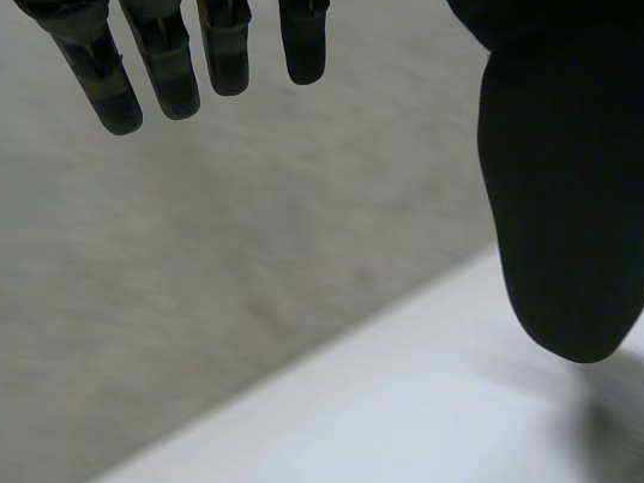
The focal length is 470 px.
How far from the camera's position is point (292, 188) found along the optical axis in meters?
0.743

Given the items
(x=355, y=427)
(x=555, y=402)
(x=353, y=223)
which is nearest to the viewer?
(x=555, y=402)

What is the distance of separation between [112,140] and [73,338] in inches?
10.62

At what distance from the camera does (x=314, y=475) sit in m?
0.464

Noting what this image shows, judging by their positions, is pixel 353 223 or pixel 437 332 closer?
pixel 437 332

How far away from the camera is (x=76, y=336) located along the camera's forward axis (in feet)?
2.023

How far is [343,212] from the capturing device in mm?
781

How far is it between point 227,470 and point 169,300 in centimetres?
24.9

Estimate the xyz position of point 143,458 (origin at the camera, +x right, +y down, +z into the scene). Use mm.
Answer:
(-243, 295, 632)

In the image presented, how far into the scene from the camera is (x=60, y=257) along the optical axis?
60.9cm

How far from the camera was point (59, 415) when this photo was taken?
60.8 centimetres

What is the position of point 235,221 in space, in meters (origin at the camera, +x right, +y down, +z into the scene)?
(-0.129, -0.031, 0.706)

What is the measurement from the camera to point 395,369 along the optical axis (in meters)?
0.602

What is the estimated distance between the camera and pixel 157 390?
25.98 inches

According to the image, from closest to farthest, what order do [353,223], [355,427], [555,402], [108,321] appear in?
[555,402] < [355,427] < [108,321] < [353,223]

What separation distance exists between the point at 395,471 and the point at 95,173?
51.7 centimetres

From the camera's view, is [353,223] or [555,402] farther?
[353,223]

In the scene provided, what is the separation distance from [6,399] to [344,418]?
427 millimetres

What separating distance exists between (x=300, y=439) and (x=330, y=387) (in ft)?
0.335

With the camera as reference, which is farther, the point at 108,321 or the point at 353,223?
the point at 353,223

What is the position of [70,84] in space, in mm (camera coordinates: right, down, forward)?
(-331, -207, 610)

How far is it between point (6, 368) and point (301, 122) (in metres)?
0.532

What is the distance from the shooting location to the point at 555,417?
1.354 feet
